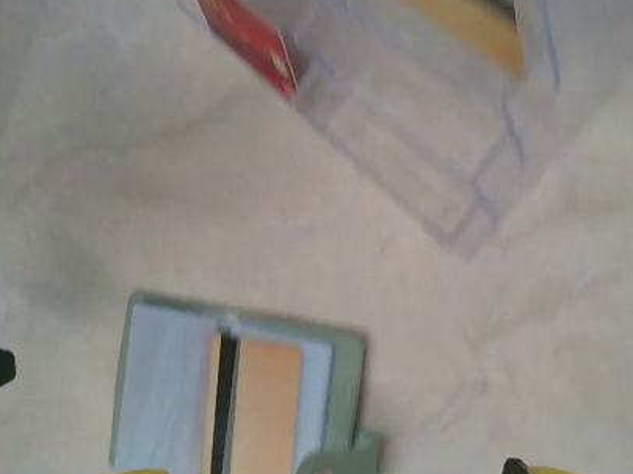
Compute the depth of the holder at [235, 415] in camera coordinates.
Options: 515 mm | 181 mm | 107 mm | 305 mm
305 mm
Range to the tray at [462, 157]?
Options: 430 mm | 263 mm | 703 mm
263 mm
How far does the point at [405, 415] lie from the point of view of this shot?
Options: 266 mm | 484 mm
266 mm
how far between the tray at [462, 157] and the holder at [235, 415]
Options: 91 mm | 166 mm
166 mm
